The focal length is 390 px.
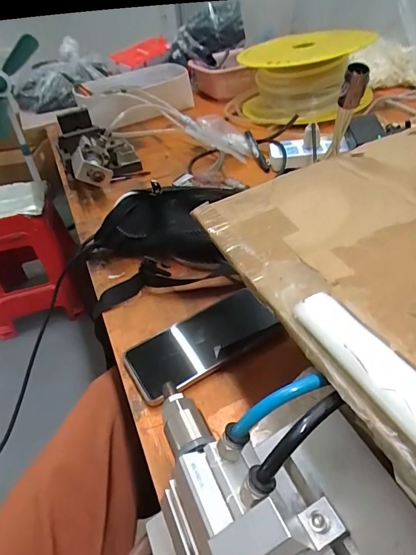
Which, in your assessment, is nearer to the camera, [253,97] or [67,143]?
[67,143]

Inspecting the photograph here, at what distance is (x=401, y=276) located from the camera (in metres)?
0.254

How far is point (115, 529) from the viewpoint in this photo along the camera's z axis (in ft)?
1.380

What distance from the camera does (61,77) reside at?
1268 millimetres

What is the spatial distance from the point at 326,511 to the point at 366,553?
0.093 ft

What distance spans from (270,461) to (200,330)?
0.251 m

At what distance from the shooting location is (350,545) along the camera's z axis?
219 millimetres

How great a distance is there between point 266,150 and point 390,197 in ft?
1.552

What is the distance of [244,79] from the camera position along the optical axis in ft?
3.474

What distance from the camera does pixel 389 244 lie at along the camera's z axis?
0.285 meters

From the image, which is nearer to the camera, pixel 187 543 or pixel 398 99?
pixel 187 543

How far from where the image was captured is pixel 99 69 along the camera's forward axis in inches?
57.72

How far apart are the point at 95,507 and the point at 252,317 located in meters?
0.266

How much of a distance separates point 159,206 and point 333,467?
37.8cm

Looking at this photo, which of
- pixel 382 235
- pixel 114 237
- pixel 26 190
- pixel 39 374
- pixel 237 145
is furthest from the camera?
pixel 39 374

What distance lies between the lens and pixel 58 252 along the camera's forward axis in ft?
4.705

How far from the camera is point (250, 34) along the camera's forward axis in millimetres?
1129

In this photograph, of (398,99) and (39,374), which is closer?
(398,99)

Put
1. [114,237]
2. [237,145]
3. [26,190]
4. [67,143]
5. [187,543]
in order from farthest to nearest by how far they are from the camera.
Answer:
[26,190] > [67,143] > [237,145] > [114,237] > [187,543]

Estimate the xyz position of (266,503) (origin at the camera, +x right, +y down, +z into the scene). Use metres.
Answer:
(0.029, 0.110, 0.189)

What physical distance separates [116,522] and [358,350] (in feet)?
1.192

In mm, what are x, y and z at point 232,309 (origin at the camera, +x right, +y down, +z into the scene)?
(28, 36, 443)

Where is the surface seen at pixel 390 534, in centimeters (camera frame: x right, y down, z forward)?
(10.2, 14.4, 21.7)
